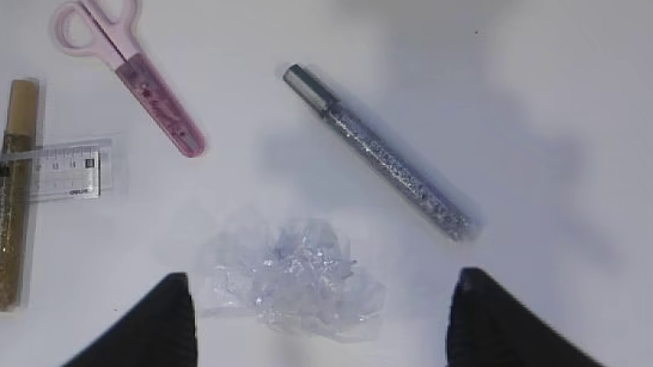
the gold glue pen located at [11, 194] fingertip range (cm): 27.0
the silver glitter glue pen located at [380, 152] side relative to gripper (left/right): right
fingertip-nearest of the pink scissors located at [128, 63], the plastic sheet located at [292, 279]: plastic sheet
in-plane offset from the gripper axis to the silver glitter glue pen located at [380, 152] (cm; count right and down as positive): 3.6, 4.7
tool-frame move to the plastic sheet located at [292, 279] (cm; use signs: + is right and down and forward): -1.1, 11.2, 16.1
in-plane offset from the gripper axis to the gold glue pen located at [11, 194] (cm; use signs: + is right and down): -16.7, 7.8
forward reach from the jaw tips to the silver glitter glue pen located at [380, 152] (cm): 18.0
